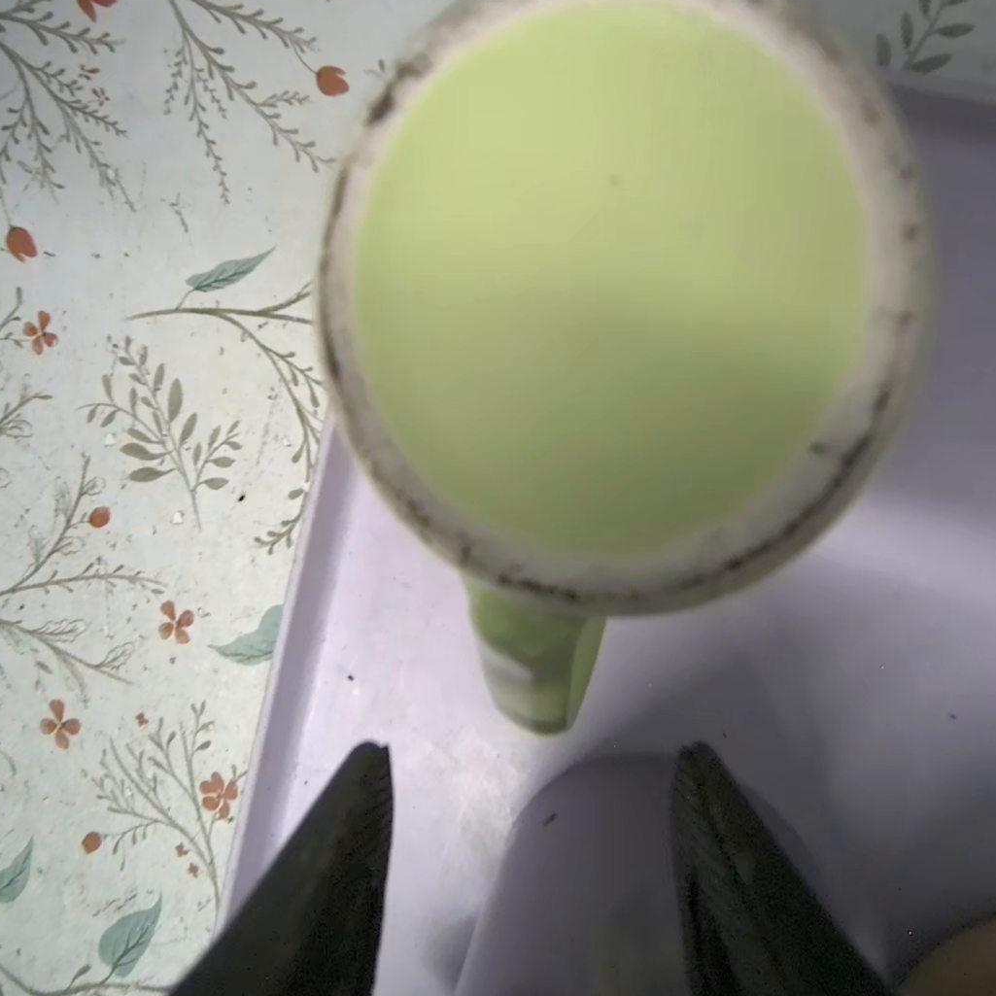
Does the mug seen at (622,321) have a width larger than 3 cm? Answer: Yes
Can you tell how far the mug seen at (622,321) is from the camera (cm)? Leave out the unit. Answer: 6.2
